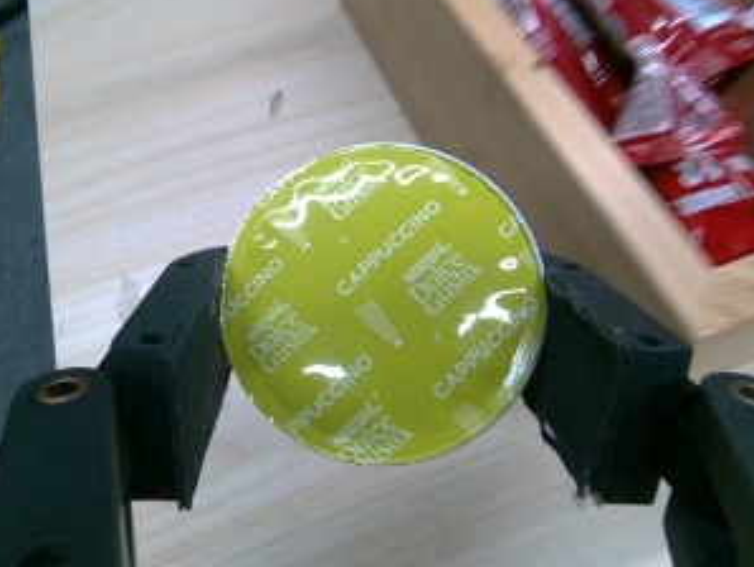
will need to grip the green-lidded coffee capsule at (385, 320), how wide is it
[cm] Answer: 5.1
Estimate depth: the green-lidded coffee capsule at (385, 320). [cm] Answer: 8.5
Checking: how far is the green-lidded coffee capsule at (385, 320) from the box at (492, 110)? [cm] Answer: 10.0
